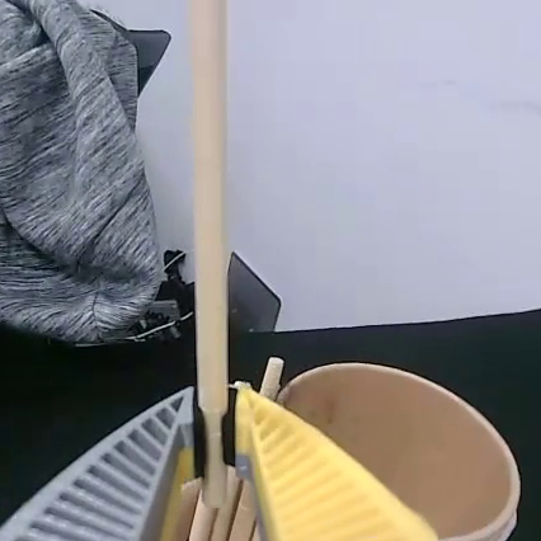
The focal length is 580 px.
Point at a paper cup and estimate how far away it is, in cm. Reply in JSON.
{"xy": [423, 441], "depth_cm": 21.7}
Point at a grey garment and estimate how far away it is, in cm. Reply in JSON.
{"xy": [53, 250], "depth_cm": 44.7}
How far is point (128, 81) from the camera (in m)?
0.501
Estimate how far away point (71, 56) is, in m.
0.426
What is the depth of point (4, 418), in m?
0.384
